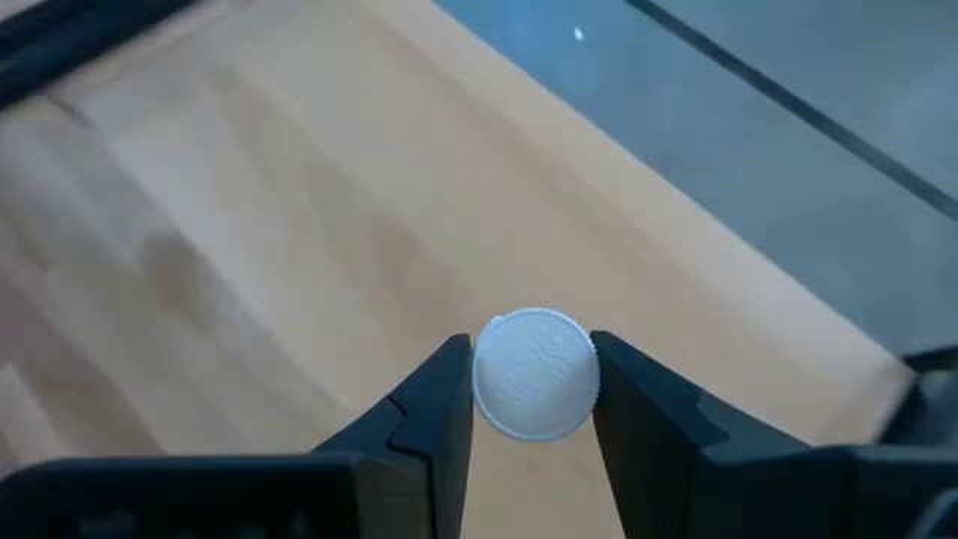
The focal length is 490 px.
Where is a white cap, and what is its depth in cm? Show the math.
Pixel: (535, 376)
Edge pixels: (535, 307), (535, 442)
Span in pixels = 442 - 307 = 135 px
Real span ~ 2.6 cm
Distance from the camera = focal length * real span / span in pixels = 490 * 2.6 / 135 = 9.4 cm
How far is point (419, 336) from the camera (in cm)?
21.9
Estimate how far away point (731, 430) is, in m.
0.064
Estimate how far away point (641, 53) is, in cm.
149.3
